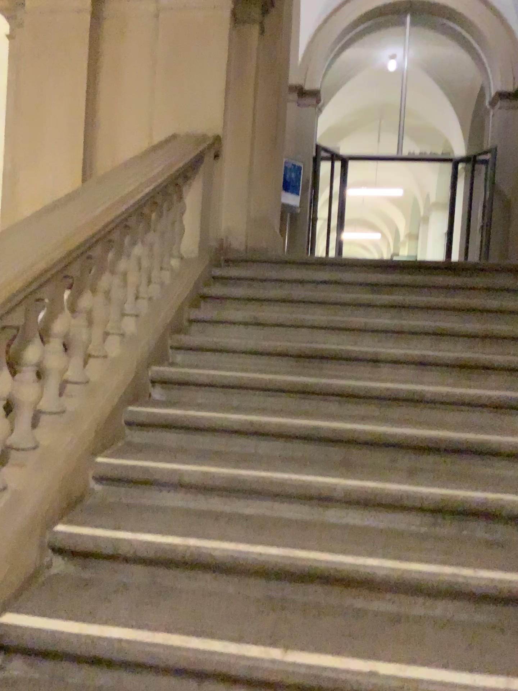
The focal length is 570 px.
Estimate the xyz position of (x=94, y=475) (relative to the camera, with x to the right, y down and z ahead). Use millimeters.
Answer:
(-659, 523, 2270)

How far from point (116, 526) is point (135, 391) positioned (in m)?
0.86

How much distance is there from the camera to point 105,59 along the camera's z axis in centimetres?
442

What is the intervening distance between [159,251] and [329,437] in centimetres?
153

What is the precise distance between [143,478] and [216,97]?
3117mm

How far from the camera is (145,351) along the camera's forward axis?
9.53ft

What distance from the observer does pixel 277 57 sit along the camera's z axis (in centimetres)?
455

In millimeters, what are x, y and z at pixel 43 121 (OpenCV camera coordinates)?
(-1652, -1690, 4348)

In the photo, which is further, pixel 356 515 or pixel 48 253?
pixel 356 515

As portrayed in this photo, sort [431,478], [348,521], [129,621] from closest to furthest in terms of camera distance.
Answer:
[129,621]
[348,521]
[431,478]

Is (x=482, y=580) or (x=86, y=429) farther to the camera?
(x=86, y=429)

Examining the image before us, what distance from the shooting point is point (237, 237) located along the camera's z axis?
4461 millimetres

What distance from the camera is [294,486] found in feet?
7.12

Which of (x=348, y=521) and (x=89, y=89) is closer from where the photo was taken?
(x=348, y=521)

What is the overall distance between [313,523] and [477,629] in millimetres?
625

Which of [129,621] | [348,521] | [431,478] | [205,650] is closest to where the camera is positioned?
[205,650]

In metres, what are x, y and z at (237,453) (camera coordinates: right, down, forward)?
(-0.10, 0.46, 2.41)

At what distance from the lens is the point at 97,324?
2.61 m

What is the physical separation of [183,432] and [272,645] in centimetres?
113

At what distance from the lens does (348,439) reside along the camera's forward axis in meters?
2.52

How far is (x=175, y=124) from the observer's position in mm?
4293

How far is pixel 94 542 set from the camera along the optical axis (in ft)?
6.32

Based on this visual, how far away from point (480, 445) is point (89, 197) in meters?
2.06
